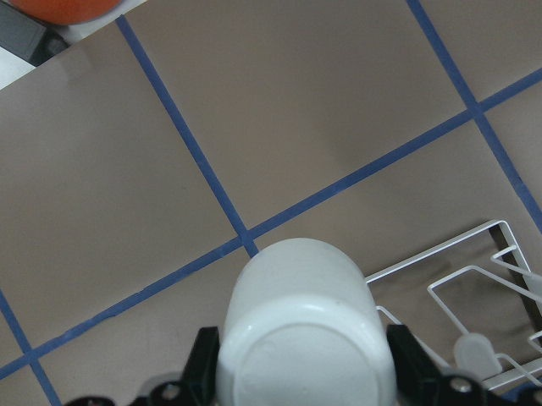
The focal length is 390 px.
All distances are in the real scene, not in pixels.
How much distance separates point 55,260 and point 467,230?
381mm

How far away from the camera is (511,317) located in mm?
348

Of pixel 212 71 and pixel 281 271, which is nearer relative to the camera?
pixel 281 271

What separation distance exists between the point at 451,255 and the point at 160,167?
27.6 centimetres

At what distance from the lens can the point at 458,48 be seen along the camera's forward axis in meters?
0.349

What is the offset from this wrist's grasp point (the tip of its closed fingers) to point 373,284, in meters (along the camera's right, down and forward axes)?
(0.079, 0.016, 0.194)

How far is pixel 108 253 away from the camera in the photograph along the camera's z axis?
37.0 cm

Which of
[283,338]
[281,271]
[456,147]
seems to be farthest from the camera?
[456,147]

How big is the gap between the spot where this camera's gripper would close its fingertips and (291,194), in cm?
20.9

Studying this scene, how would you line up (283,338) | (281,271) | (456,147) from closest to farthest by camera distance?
1. (283,338)
2. (281,271)
3. (456,147)

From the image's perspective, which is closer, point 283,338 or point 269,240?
point 283,338

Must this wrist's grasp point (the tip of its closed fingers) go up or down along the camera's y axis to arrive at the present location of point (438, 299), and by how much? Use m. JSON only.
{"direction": "down", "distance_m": 0.028}

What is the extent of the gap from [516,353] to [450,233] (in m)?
0.122

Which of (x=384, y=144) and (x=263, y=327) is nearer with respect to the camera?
(x=263, y=327)

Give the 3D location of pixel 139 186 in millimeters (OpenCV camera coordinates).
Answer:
(-124, -15, 368)

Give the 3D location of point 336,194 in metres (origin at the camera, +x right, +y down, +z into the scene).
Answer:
(0.058, -0.007, 0.357)

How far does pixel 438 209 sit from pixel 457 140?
0.208 ft

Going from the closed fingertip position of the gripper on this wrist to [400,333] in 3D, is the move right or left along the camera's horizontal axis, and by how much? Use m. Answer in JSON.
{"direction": "right", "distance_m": 0.035}

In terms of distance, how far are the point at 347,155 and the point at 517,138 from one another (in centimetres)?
15.0

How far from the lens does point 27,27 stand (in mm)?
419

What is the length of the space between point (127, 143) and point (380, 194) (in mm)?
238

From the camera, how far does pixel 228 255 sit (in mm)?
363

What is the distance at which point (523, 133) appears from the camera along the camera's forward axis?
346mm

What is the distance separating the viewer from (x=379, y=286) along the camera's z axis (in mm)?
354

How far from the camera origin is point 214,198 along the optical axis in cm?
36.3

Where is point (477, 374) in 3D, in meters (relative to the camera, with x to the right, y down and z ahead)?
(0.102, 0.086, 0.196)

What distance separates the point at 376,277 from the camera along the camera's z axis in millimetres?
351
